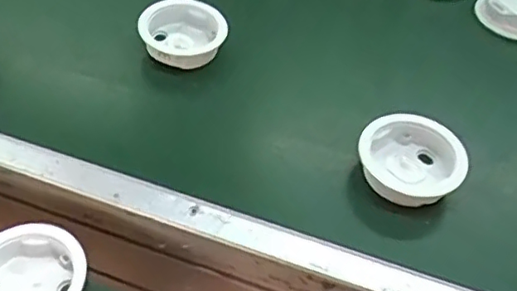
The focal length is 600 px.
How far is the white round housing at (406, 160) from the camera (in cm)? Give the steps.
Opposite edges: (359, 160), (468, 160)
Actual size ≈ 7.7 cm
Size in the image = 468 - 359 = 109 px
Distance from the camera = focal length · actual size / size in the image = 600 · 7.7 / 109 = 42.4 cm
